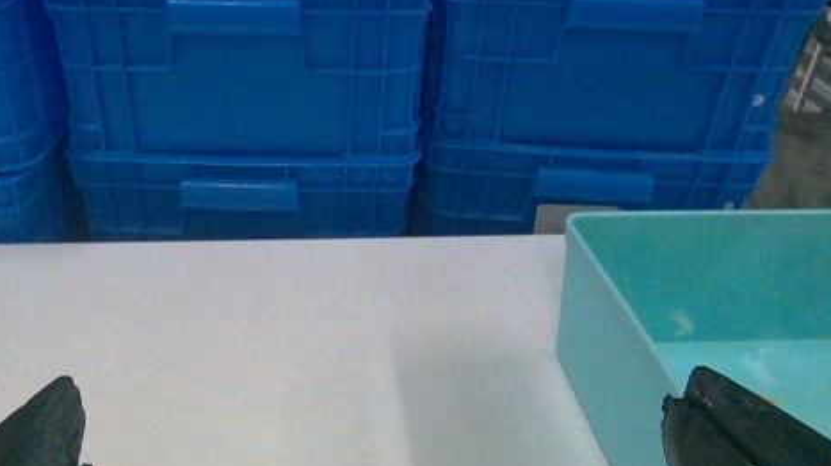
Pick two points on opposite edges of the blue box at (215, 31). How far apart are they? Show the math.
Physical size ≈ 28.5 cm
Edge pixels: (59, 31), (424, 31)
Size in the image = 424 - 59 = 365 px
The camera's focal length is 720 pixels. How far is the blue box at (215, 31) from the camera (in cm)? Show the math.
Depth = focal length * physical size / size in the image = 720 * 28.5 / 365 = 56.2 cm
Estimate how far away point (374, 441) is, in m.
0.41
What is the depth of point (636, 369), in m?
0.35
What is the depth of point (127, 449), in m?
0.41
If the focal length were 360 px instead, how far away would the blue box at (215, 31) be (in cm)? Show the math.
Depth = focal length * physical size / size in the image = 360 * 28.5 / 365 = 28.1 cm
